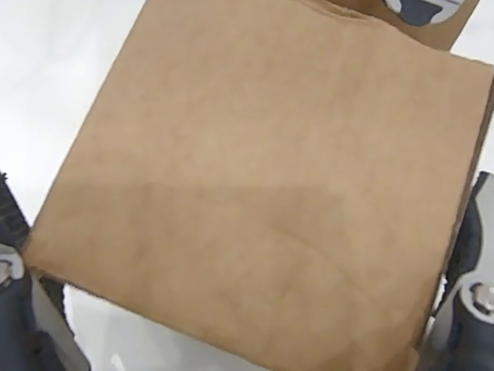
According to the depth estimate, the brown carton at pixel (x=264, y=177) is nine centimetres from the camera.
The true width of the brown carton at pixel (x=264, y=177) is eight centimetres.
